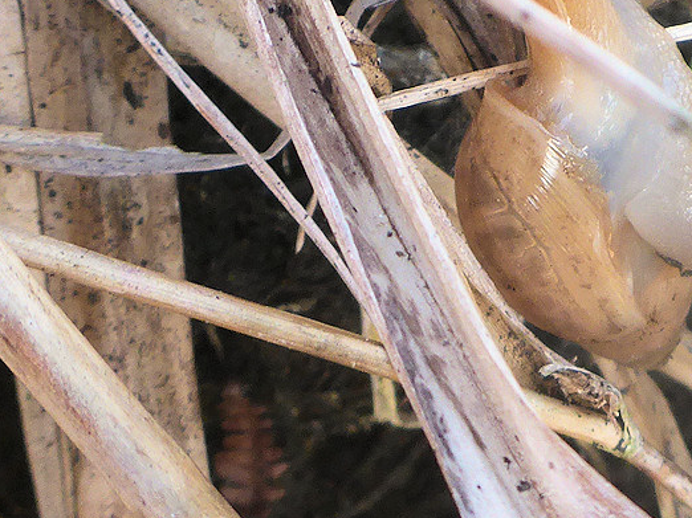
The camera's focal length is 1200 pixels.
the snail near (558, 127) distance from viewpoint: 11 cm.
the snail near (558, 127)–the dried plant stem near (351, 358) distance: 3 cm.
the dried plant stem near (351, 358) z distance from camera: 10 cm.
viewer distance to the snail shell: 11 cm.
